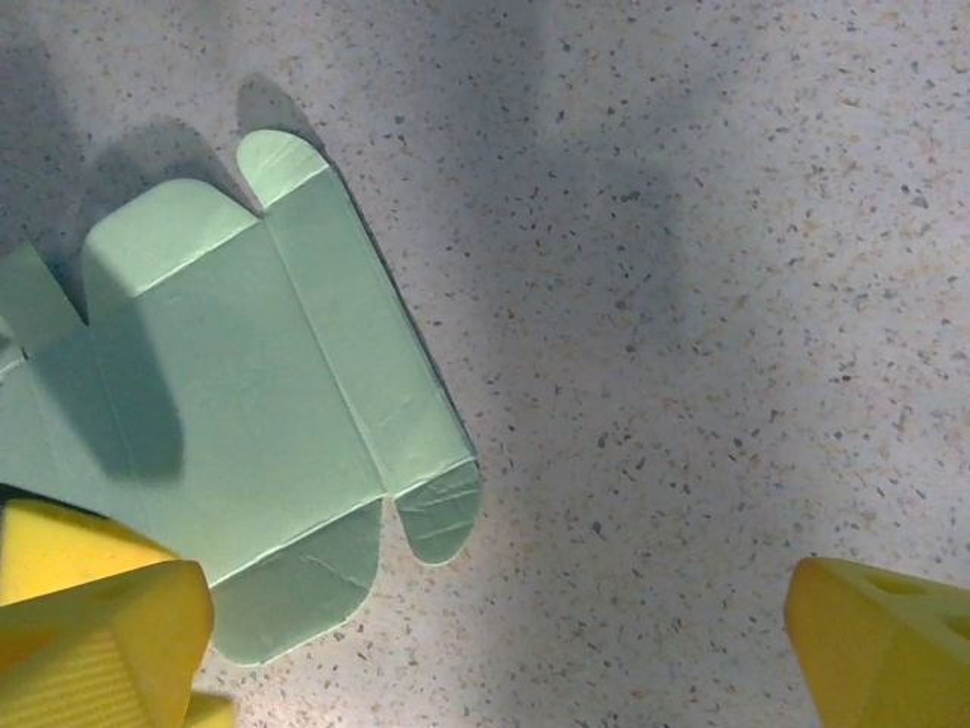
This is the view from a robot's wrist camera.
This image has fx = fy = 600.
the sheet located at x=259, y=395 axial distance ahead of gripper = 15.7 cm
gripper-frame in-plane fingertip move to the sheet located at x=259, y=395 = left: 10.1 cm, down: 5.1 cm
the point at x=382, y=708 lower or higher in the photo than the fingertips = lower
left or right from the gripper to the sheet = left
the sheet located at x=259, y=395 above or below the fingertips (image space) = above
